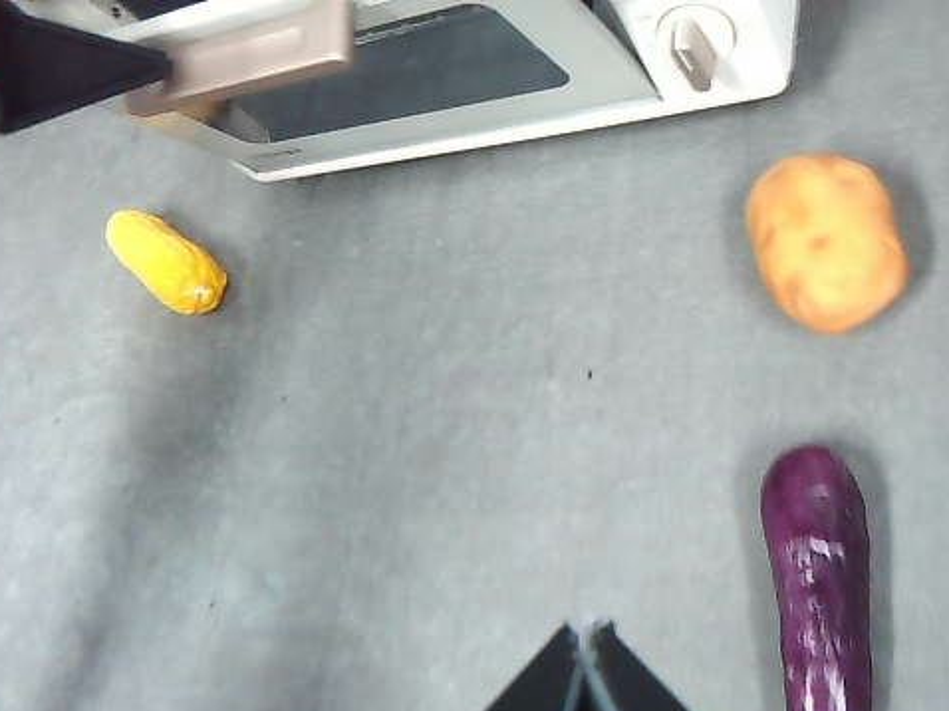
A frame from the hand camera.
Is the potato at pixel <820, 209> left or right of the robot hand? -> right
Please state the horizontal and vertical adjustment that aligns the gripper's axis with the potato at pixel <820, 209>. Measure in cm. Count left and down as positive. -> [-10.1, -3.8]
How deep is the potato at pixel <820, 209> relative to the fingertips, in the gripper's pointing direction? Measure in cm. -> 29.4
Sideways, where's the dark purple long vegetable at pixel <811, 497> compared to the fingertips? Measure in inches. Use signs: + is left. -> -3.6
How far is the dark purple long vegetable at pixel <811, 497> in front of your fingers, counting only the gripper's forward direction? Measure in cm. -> 23.0
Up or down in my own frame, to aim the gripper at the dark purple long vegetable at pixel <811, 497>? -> down
